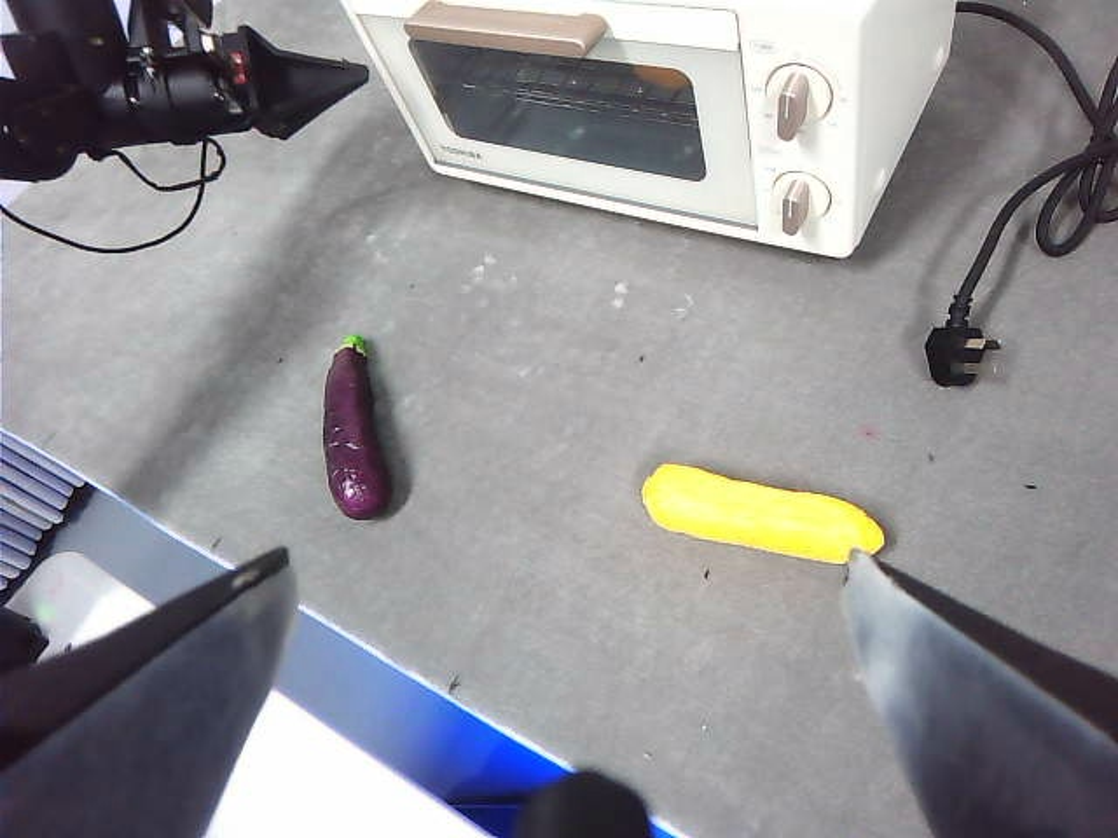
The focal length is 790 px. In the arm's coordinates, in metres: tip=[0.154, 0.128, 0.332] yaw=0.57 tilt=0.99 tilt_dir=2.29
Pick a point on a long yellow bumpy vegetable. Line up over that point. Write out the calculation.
Long yellow bumpy vegetable: at (692, 501)
Spot straight below the gripper: (702, 832)
Offset right in the image ≈ 0.011 m
Offset up in the image ≈ 0.162 m
Image right, in the arm's axes = (cos(yaw), sin(yaw)) = (cos(0.57), sin(0.57)) = (0.842, 0.540)
Image up, in the arm's axes = (-sin(yaw), cos(yaw)) = (-0.540, 0.842)
Move = offset right · image right + offset up · image up = 0.011 · (0.842, 0.540) + 0.162 · (-0.540, 0.842) = (-0.078, 0.142) m
Goal = tip + move = (0.154, 0.128) + (-0.078, 0.142) = (0.076, 0.270) m
Distance to move = √((-0.078)² + 0.142²) = 0.162 m
Already lined up (within 0.02 m)? 0.162 ≥ 0.02, so no
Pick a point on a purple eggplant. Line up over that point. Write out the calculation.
Purple eggplant: at (358, 479)
Spot straight below the gripper: (702, 832)
Offset right in the image ≈ -0.204 m
Offset up in the image ≈ 0.204 m
Image right, in the arm's axes = (cos(yaw), sin(yaw)) = (cos(0.57), sin(0.57)) = (0.842, 0.540)
Image up, in the arm's axes = (-sin(yaw), cos(yaw)) = (-0.540, 0.842)
Move = offset right · image right + offset up · image up = -0.204 · (0.842, 0.540) + 0.204 · (-0.540, 0.842) = (-0.282, 0.062) m
Goal = tip + move = (0.154, 0.128) + (-0.282, 0.062) = (-0.128, 0.190) m
Distance to move = √((-0.282)² + 0.062²) = 0.289 m
Already lined up (within 0.02 m)? 0.289 ≥ 0.02, so no
